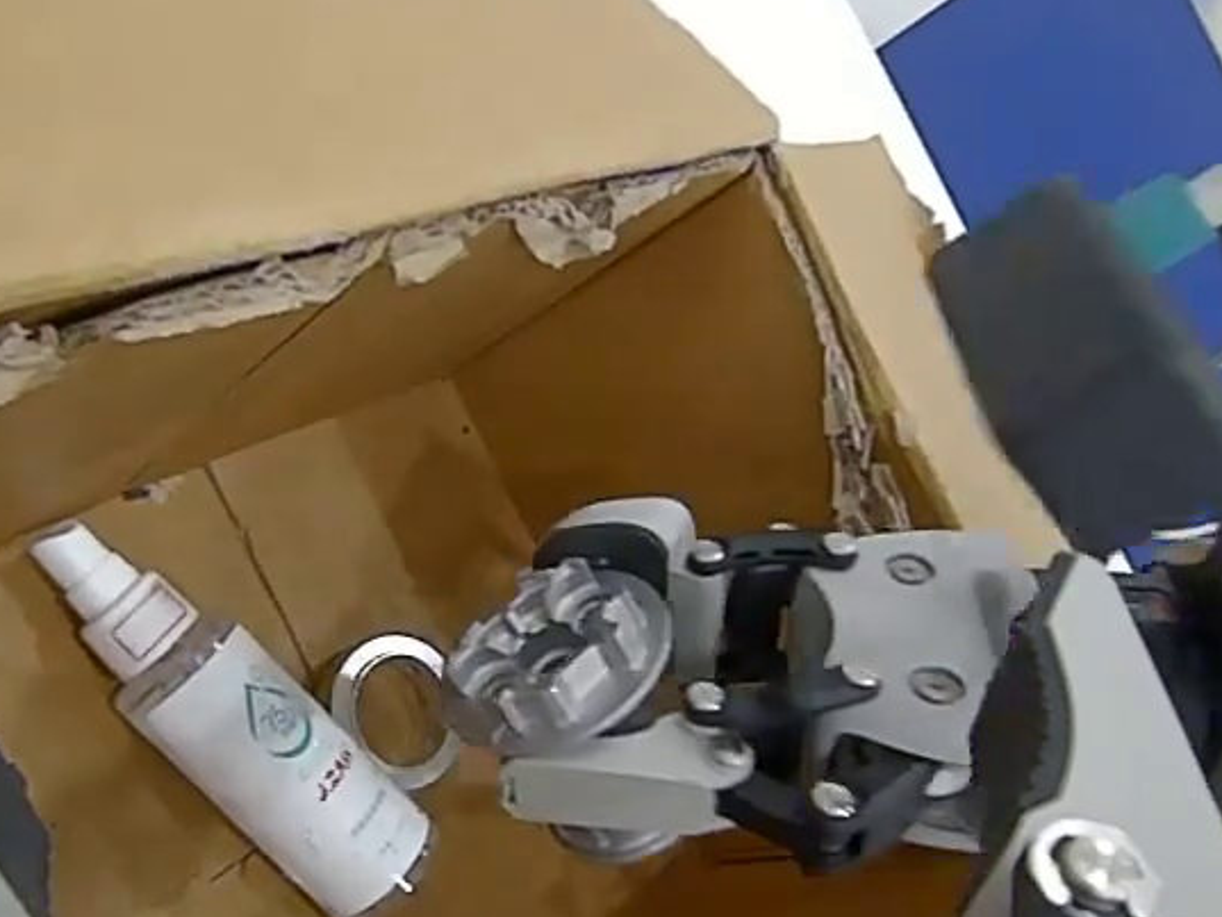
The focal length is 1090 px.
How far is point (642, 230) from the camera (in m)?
0.327
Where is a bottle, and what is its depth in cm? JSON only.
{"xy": [233, 720], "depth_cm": 28.9}
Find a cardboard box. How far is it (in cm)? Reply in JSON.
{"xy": [306, 219], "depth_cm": 19.0}
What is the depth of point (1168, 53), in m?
0.922
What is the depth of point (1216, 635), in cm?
22.1
